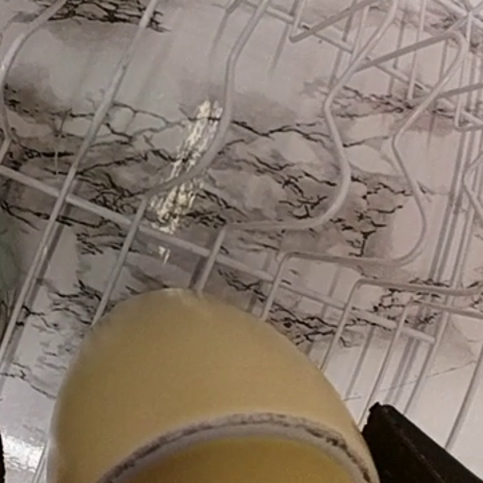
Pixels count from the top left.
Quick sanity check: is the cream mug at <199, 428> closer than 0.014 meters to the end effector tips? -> No
